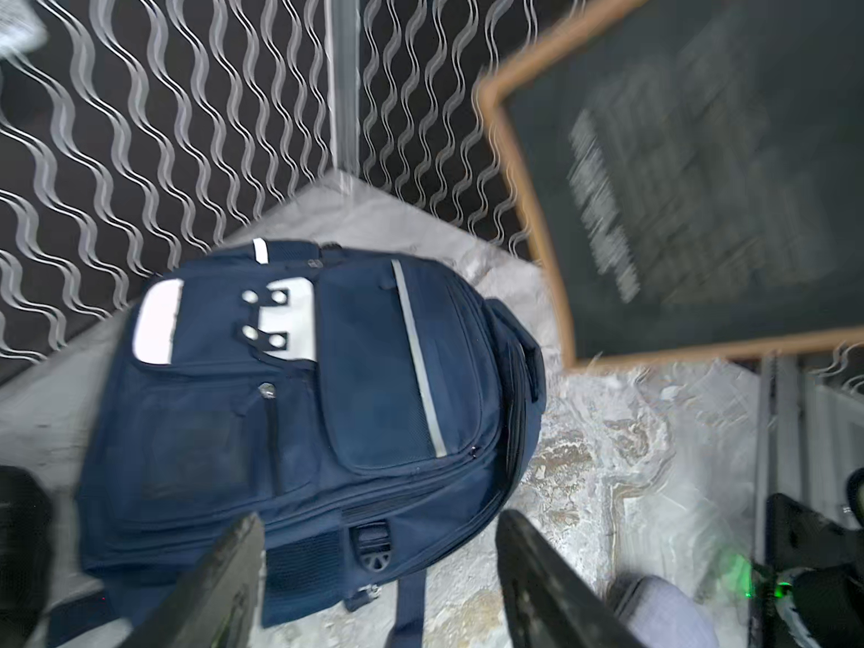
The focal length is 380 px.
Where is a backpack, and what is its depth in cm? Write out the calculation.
Location: (325, 392)
Opposite edges: (100, 412), (519, 479)
Apparent size = √((519 − 100)² + (479 − 412)²) = 424 px
Physical size ≈ 39.1 cm
Distance from the camera = focal length × physical size ÷ apparent size = 380 × 39.1 ÷ 424 = 35.0 cm
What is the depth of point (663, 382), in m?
0.479
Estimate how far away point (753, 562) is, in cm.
35.9
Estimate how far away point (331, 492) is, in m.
0.307
